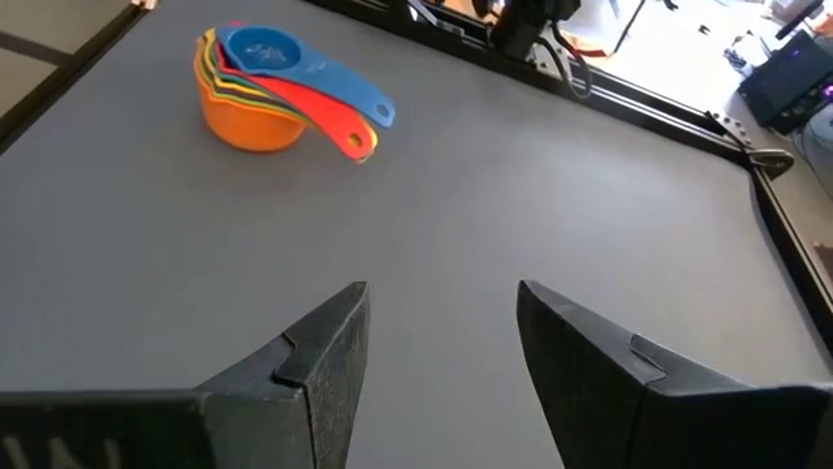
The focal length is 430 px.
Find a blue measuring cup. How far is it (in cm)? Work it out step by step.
Pixel: (267, 54)
Opposite edges: (218, 34), (391, 102)
Apparent size = sqrt((391 - 218)^2 + (102 - 34)^2) = 186 px
Physical size: about 12.7 cm
Depth = focal length * physical size / apparent size = 430 * 12.7 / 186 = 29.4 cm
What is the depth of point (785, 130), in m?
2.811
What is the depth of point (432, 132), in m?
0.417
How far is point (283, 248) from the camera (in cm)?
29.6
